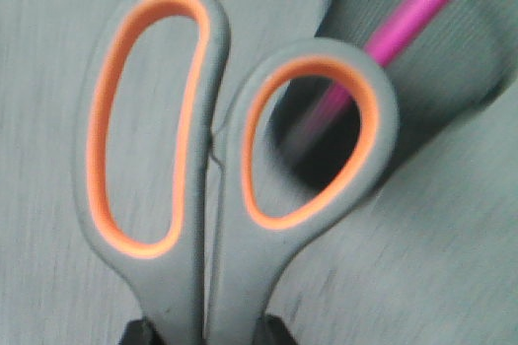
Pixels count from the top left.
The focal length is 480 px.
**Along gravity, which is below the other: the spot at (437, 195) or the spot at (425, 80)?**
spot at (437, 195)

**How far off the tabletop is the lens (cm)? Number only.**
25.0

